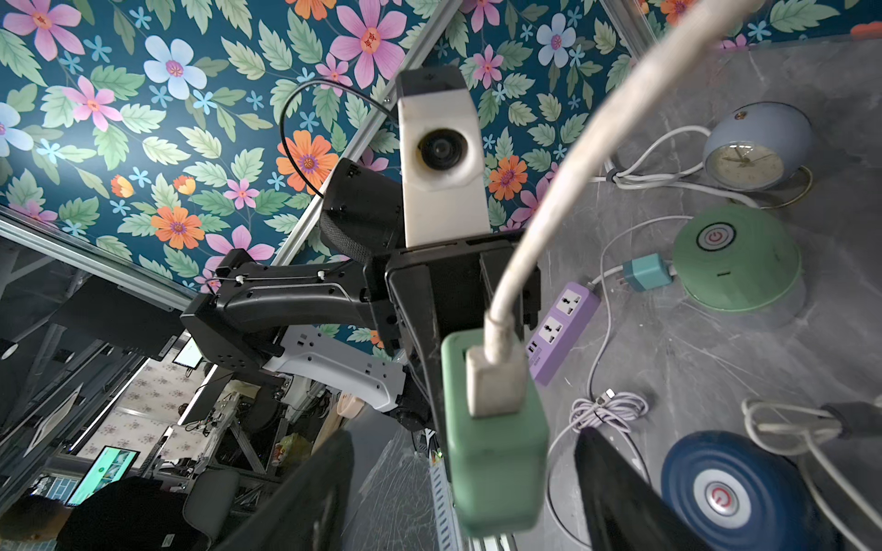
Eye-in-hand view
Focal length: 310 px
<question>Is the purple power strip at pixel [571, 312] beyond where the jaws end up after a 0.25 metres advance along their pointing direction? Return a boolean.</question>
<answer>True</answer>
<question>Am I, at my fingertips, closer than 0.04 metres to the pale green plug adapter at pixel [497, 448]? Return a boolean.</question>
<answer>True</answer>
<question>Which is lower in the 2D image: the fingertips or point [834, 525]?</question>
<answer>Point [834, 525]</answer>
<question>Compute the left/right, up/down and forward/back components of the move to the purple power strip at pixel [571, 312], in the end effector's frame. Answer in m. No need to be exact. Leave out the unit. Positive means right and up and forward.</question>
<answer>[+0.17, -0.18, +0.33]</answer>
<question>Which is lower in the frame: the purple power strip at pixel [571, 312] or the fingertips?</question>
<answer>The fingertips</answer>
